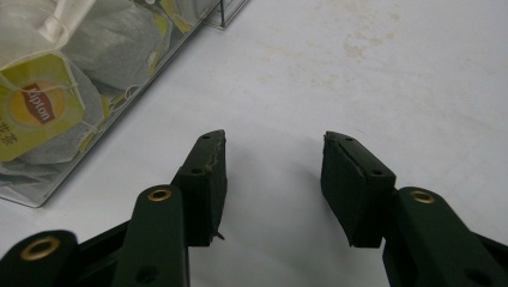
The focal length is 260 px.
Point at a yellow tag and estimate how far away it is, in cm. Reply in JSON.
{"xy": [41, 105], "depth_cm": 8.3}
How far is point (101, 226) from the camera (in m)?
0.090
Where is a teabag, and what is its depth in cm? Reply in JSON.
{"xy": [112, 47], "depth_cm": 10.2}
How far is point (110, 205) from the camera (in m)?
0.104
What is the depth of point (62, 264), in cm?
4.7
